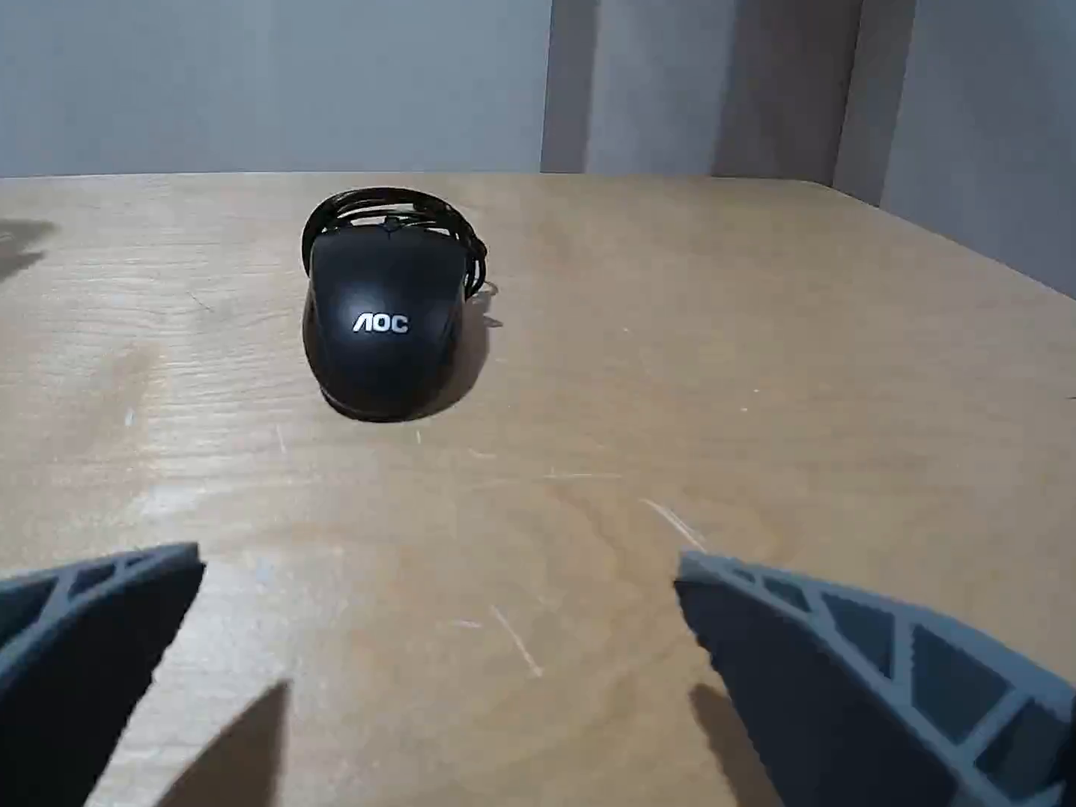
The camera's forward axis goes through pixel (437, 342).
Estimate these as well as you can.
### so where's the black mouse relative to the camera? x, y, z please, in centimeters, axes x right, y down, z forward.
(-1.6, -3.1, 25.3)

